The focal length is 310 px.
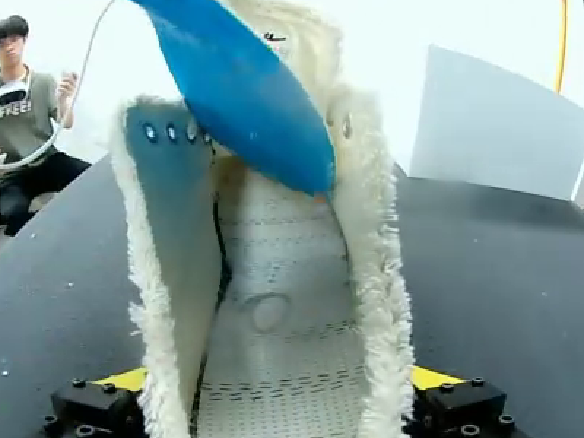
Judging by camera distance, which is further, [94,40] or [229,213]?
[94,40]

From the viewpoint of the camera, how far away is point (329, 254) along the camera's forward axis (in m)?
0.15

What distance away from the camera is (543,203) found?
0.952ft

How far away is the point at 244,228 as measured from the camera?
14.7 centimetres

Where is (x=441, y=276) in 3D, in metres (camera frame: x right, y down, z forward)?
(0.092, 0.033, 0.170)

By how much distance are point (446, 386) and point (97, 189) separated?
322 mm

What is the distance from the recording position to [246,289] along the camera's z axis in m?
0.14

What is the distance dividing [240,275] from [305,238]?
36 mm

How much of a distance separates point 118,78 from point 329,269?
1.60m

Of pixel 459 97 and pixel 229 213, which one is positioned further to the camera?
pixel 459 97

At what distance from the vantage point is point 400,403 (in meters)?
0.06

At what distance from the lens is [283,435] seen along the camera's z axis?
82 millimetres

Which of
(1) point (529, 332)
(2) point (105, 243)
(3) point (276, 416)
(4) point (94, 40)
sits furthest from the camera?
(4) point (94, 40)

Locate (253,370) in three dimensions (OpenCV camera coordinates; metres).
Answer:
(-0.014, 0.056, 0.105)

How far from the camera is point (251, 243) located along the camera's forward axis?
0.15 metres

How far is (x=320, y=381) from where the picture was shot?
10.1 cm

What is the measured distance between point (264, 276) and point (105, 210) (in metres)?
0.17

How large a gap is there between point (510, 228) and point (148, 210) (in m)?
0.28

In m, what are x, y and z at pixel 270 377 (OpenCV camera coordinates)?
(-0.008, 0.058, 0.102)

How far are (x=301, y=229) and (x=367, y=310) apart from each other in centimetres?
7.4

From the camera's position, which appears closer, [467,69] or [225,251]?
[225,251]

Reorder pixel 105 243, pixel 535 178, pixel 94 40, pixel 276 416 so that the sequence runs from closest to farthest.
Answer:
pixel 276 416 → pixel 105 243 → pixel 535 178 → pixel 94 40

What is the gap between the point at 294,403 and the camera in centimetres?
9.3
